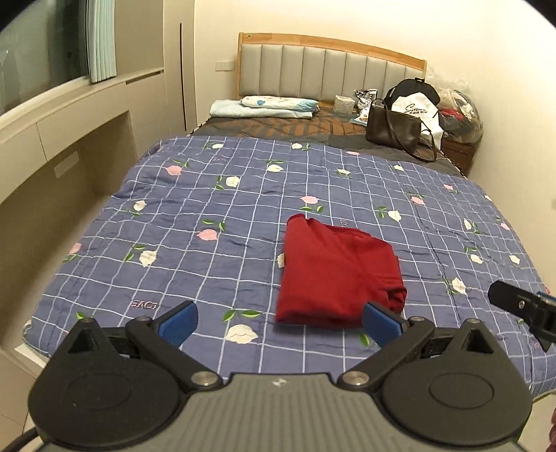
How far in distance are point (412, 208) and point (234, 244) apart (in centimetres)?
58.2

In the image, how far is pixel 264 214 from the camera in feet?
2.314

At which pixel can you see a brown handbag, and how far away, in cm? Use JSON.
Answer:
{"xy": [396, 129], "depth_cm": 120.0}

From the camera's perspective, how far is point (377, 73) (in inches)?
62.92

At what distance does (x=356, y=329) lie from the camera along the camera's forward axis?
45.2cm

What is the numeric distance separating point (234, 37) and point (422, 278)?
90.48 inches

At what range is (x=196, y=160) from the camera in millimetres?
869

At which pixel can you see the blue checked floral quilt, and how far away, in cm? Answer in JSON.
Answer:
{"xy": [215, 216], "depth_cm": 68.5}

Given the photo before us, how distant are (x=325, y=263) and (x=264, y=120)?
1.206 m

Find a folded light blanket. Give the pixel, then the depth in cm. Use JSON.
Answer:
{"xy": [264, 103], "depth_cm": 146.8}

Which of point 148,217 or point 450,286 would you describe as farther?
point 148,217

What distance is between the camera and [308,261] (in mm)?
493

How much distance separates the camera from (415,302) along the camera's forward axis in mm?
504

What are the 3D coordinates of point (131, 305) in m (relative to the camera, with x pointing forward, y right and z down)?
(0.452, -0.302, 0.128)

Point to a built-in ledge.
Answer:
[70,115]

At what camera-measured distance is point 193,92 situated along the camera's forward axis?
6.589 feet

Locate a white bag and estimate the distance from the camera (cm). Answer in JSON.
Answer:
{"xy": [417, 111], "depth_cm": 132.8}

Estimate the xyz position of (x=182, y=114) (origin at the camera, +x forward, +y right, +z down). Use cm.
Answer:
(193.5, -85.1, -110.6)

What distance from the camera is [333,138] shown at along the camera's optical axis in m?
1.253

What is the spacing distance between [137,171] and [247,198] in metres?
0.408

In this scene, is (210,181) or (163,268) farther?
(210,181)

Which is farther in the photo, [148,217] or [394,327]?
[148,217]

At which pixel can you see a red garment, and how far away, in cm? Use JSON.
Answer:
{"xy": [337, 275], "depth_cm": 47.6}
